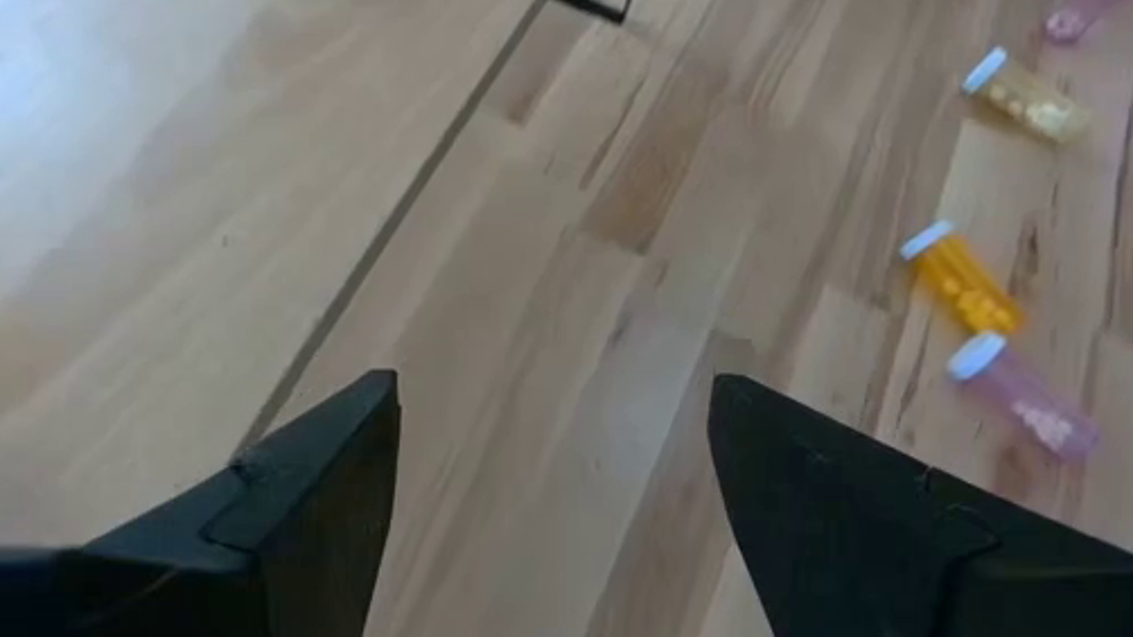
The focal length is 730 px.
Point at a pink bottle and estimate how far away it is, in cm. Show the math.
Pixel: (987, 369)
Edges: (962, 346), (1094, 444)
Size in pixels = √((1094 − 962)² + (444 − 346)²) = 164 px
Actual size ≈ 8.0 cm
Distance from the camera = focal length × actual size ÷ size in pixels = 730 × 8.0 ÷ 164 = 35.6 cm
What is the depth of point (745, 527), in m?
0.094
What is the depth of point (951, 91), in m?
0.432
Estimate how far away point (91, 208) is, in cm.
20.9
